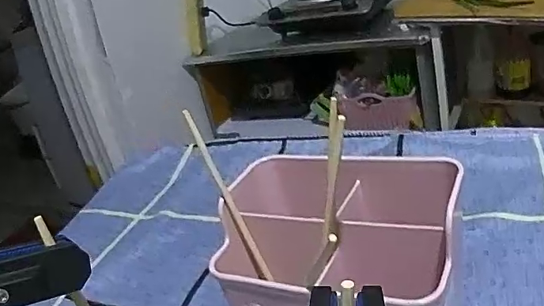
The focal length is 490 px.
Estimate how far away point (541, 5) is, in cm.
108.3
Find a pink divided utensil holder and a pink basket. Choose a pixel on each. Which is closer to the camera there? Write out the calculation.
Pink divided utensil holder: pixel (280, 200), depth: about 35.7 cm
Pink basket: pixel (372, 111), depth: about 131.1 cm
Compare the depths: 35.7 < 131.1
Closer to the camera: pink divided utensil holder
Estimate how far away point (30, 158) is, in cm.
285.7
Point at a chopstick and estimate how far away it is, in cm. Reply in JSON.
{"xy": [240, 224], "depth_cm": 31.8}
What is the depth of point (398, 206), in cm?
32.6
